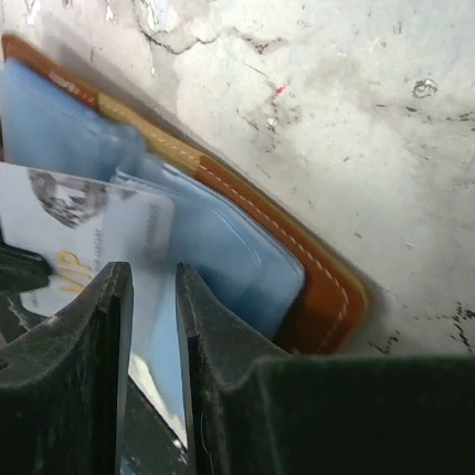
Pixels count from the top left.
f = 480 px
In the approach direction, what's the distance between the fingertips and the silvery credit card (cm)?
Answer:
approx. 1.2 cm
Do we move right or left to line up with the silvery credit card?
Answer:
left
